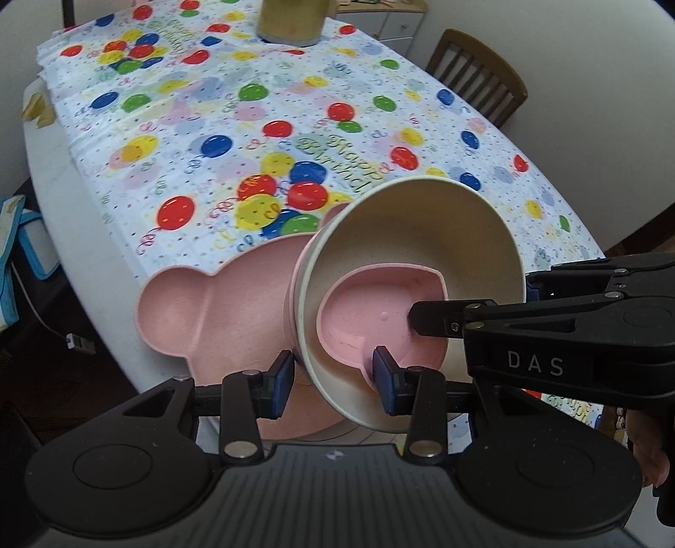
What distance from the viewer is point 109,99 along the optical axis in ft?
1.16

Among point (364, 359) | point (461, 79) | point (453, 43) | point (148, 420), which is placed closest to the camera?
point (148, 420)

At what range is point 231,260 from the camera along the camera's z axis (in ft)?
0.81

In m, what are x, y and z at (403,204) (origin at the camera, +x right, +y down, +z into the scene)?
(0.031, -0.034, 0.135)

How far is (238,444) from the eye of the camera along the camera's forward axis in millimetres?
61

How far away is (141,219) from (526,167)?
680mm

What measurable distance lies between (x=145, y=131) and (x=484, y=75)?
1.23m

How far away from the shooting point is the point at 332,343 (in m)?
0.15

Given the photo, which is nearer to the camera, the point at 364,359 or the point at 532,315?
the point at 532,315

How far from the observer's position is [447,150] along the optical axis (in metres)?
0.48

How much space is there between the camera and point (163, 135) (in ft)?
1.15

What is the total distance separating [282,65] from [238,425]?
0.57 m

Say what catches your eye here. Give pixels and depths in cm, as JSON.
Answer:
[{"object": "wooden chair", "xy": [476, 80], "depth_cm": 100.2}, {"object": "cream bowl", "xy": [422, 235], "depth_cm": 15.3}, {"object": "balloon-print tablecloth", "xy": [252, 126], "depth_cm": 38.9}, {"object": "gold canister", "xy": [291, 21], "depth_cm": 46.6}, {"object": "pink bear-shaped plate", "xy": [202, 312], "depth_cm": 24.1}, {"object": "small pink bowl", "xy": [371, 312], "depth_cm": 16.3}]

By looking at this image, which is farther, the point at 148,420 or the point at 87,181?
the point at 87,181

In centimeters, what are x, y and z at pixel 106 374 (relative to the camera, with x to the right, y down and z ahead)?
(-68.9, 28.3, 74.6)

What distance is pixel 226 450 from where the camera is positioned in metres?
0.06

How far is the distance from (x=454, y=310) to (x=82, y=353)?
99.5 cm

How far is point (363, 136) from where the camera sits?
0.44 m
